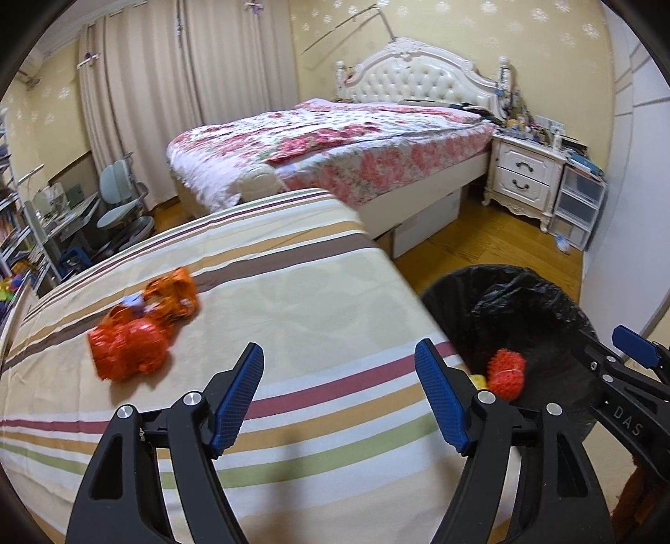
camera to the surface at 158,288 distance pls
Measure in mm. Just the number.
178
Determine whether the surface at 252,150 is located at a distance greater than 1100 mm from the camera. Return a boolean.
false
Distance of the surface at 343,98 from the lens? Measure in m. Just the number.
2.361
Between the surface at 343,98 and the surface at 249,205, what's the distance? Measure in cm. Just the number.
278.9
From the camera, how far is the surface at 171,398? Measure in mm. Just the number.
140
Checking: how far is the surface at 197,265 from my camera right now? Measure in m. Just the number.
0.256
